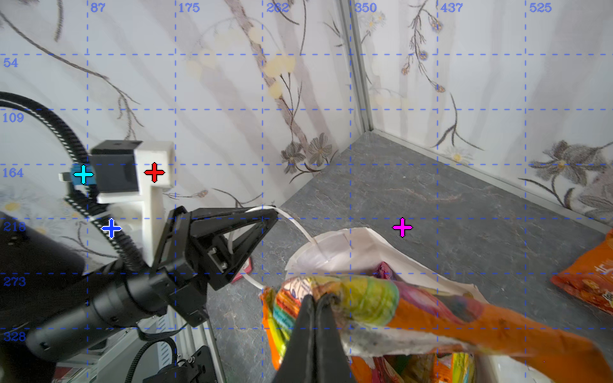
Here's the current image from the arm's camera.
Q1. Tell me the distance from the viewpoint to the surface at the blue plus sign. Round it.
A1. ~16 cm.

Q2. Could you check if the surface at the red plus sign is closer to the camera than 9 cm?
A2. No.

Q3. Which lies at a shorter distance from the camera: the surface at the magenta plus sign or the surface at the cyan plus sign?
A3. The surface at the cyan plus sign.

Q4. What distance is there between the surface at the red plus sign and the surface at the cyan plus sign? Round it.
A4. ~4 cm.

